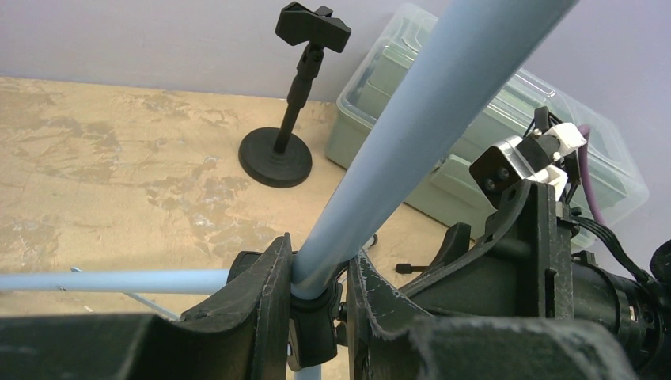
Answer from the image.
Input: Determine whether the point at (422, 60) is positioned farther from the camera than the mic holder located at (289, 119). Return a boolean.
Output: False
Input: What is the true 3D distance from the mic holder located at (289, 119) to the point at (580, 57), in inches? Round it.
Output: My estimate is 21 in.
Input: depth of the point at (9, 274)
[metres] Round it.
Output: 0.31 m.
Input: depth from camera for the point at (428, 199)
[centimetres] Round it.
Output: Roughly 53 cm from the viewpoint.
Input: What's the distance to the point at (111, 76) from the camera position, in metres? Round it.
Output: Around 0.48 m.
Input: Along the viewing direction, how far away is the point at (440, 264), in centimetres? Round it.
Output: Roughly 21 cm.
